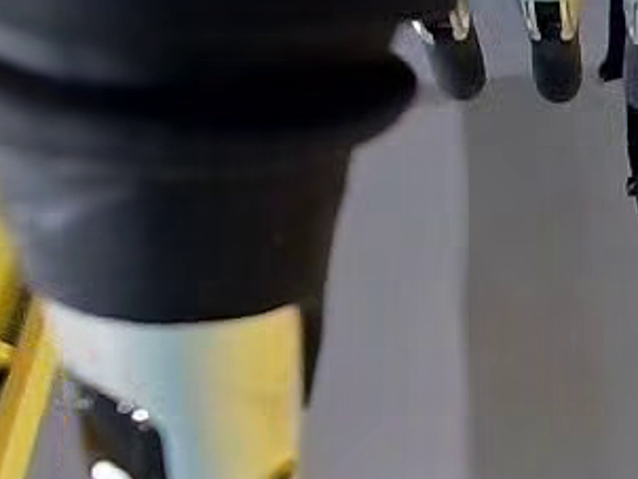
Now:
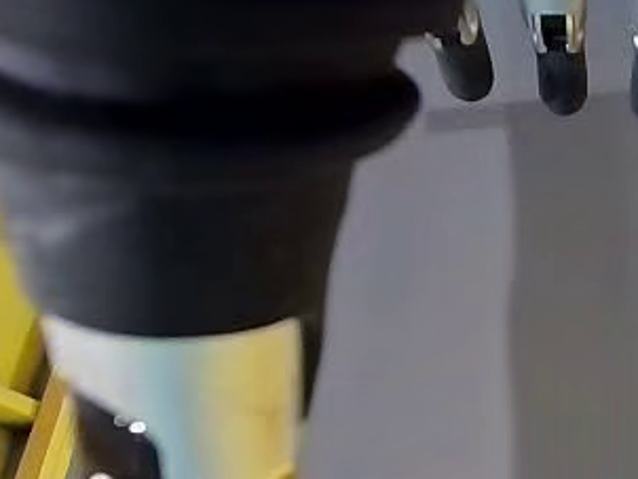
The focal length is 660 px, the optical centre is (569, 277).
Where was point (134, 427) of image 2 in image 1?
on the gripper
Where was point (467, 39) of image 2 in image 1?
on the gripper
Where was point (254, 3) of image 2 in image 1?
on the gripper
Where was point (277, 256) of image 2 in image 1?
on the gripper
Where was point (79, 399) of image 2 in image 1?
on the gripper
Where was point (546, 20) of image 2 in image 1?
on the gripper
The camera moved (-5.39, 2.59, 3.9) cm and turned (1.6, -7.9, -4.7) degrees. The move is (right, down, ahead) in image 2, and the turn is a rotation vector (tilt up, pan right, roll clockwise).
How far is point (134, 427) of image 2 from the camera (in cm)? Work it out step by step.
In image 1: it moves with the camera, so can't triangulate
Depth ≈ 8.1 cm
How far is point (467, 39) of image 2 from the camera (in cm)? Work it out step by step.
In image 1: it moves with the camera, so can't triangulate
Depth ≈ 22.6 cm
